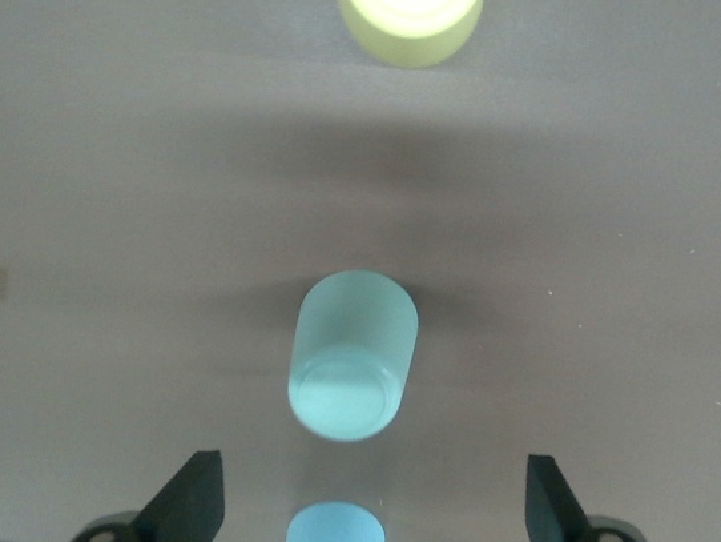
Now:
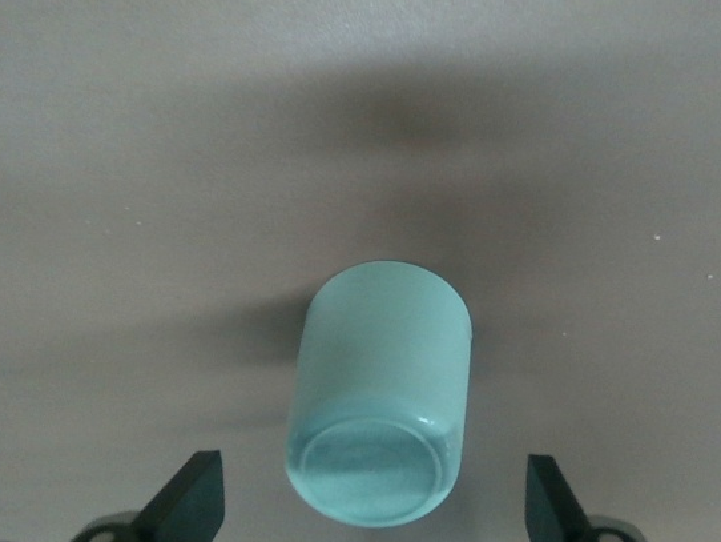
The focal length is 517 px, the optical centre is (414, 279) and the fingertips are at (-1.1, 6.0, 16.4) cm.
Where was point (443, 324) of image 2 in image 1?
[403, 320]
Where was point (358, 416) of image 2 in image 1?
[345, 359]
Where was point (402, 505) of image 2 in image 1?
[359, 422]
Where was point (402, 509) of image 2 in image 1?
[358, 426]
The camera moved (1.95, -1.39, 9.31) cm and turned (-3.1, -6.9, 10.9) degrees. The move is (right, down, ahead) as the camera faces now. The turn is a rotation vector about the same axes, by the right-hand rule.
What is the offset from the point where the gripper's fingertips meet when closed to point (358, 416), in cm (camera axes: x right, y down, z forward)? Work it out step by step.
In image 1: (345, 359)
Lens distortion: small
Without the rotation = (345, 359) rotated by (3.1, 6.9, -10.9) degrees = (421, 336)
Disparity in y = 336 - 416 = -80 px
Pixels from centre = 336 - 279 = 57 px
Depth = (focal length × move down - pixels from centre × move ahead) / disparity = (517 × (-1.39) - 57 × 9.31) / (-80) = (-718.63 - 530.67) / (-80) = -1249.3 / (-80) = 15.6 cm
Right of the camera = (x - centre x) × depth / focal length = (358 - 414) × 15.6 / 517 = -1.7 cm
Down from the camera = (y - centre y) × depth / focal length = (416 - 279) × 15.6 / 517 = 4.1 cm
From the fingertips = (right, down, depth) - fingertips = (-1.7, 4.1, 15.6) - (-1.1, 6.0, 16.4) = (-0.6, -1.9, -0.8) cm
Between the fingers? no
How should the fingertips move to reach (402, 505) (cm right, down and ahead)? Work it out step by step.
In image 1: (359, 422)
Lens distortion: small
Without the rotation = (359, 422) rotated by (3.1, 6.9, -10.9) degrees = (446, 394)
Disparity in y = 394 - 505 = -111 px
Pixels from centre = 394 - 279 = 115 px
Depth = (focal length × move down - pixels from centre × move ahead) / disparity = (517 × (-1.39) - 115 × 9.31) / (-111) = (-718.63 - 1070.65) / (-111) = -1789.28 / (-111) = 16.1 cm
Right of the camera = (x - centre x) × depth / focal length = (402 - 414) × 16.1 / 517 = -0.4 cm
Down from the camera = (y - centre y) × depth / focal length = (505 - 279) × 16.1 / 517 = 7.0 cm
From the fingertips = (right, down, depth) - fingertips = (-0.4, 7.0, 16.1) - (-1.1, 6.0, 16.4) = (0.7, 1.0, -0.3) cm
Between the fingers? maybe
